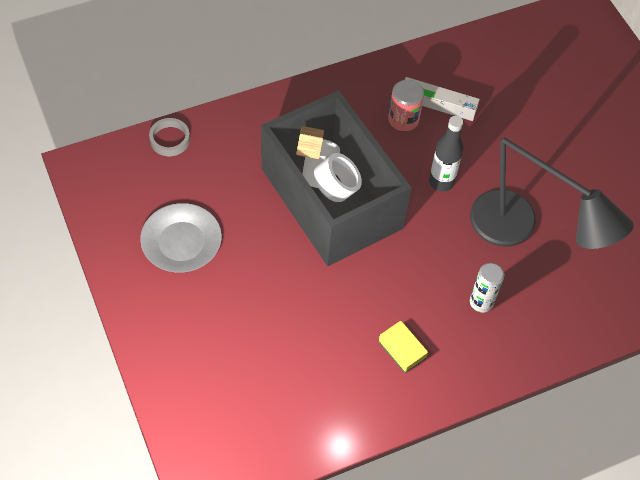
Relative to the camera, is the plate at x=180, y=237 farther off than pixel x=373, y=28? True or false?
Answer: False.
Give me the range from the camera to the box at x=448, y=101. Use a full sentence.
Answer: The range from the camera to the box at x=448, y=101 is 265 cm.
hey which is further back, pixel x=93, y=161 or pixel x=173, y=102
Use a full sentence.
Answer: Depth comparison of pixel x=93, y=161 and pixel x=173, y=102: the farther is pixel x=173, y=102.
Pixel x=358, y=200 or pixel x=627, y=363: which one is nearer the camera? Use a full sentence.
Answer: In the depth comparison of pixel x=358, y=200 and pixel x=627, y=363, the closer one is pixel x=358, y=200.
Measure the straight-line distance from the plate at x=180, y=237 to pixel x=93, y=161. Use a full sentence.
Answer: In the real scene, the plate at x=180, y=237 and pixel x=93, y=161 are separated by 29 cm, point to point.
Guess how far pixel x=415, y=207 is from the lens. Use a full sentence.
Answer: Seen from the camera, pixel x=415, y=207 lies at a depth of 254 cm.
Along the viewing direction, how far away is pixel x=289, y=149? Use a full sentence.
Answer: Pixel x=289, y=149 lies at roughly 255 cm from the camera.
